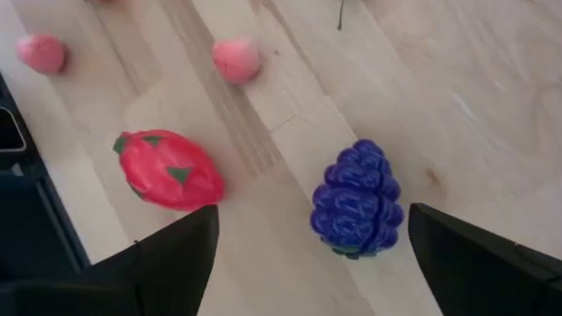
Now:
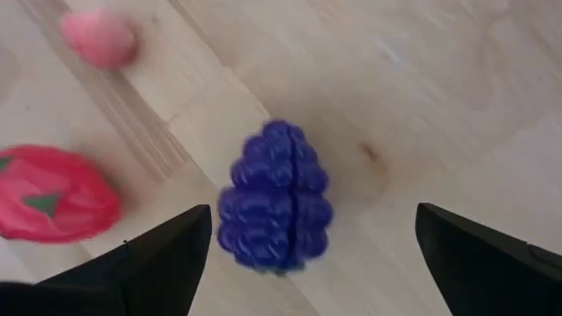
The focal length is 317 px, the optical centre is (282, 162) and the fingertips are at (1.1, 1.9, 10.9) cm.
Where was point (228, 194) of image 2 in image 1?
[323, 189]
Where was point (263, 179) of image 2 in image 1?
[355, 180]
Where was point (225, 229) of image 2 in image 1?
[318, 214]
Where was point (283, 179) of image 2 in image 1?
[371, 183]
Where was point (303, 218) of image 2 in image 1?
[385, 214]
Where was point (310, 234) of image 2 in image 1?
[388, 228]
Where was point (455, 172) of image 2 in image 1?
[503, 202]
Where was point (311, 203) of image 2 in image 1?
[391, 204]
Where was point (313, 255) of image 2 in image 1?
[386, 246]
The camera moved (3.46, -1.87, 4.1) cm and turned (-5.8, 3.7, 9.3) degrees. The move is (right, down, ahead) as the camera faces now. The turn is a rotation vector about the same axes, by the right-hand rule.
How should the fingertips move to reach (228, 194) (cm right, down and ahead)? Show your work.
In image 1: (323, 189)
Lens distortion: small
Corrected for the turn = (323, 189) rotated by (5.8, -3.7, -9.3) degrees = (304, 152)
Parallax in x = 304 - 228 = 76 px
Pixels from centre = 304 - 282 = 22 px
Depth = (focal length * move right - pixels from centre * move ahead) / parallax = (317 * 3.46 - 22 * 4.1) / 76 = (1096.82 - 90.2) / 76 = 1006.62 / 76 = 13.2 cm
Right of the camera = (x - centre x) * depth / focal length = (228 - 282) * 13.2 / 317 = -2.2 cm
Down from the camera = (y - centre y) * depth / focal length = (194 - 162) * 13.2 / 317 = 1.3 cm
From the fingertips = (right, down, depth) - fingertips = (-2.2, 1.3, 13.2) - (1.1, 1.9, 10.9) = (-3.3, -0.6, 2.3) cm
Is that point where the fingertips would close? no
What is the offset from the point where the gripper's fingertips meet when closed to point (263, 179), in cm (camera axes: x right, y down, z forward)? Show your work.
In image 1: (355, 180)
Lens distortion: small
Corrected for the turn = (355, 180) rotated by (5.8, -3.7, -9.3) degrees = (333, 138)
Parallax in x = 333 - 263 = 70 px
Pixels from centre = 333 - 282 = 51 px
Depth = (focal length * move right - pixels from centre * move ahead) / parallax = (317 * 3.46 - 51 * 4.1) / 70 = (1096.82 - 209.1) / 70 = 887.72 / 70 = 12.7 cm
Right of the camera = (x - centre x) * depth / focal length = (263 - 282) * 12.7 / 317 = -0.8 cm
Down from the camera = (y - centre y) * depth / focal length = (179 - 162) * 12.7 / 317 = 0.7 cm
From the fingertips = (right, down, depth) - fingertips = (-0.8, 0.7, 12.7) - (1.1, 1.9, 10.9) = (-1.9, -1.2, 1.8) cm
Is that point where the fingertips would close? no
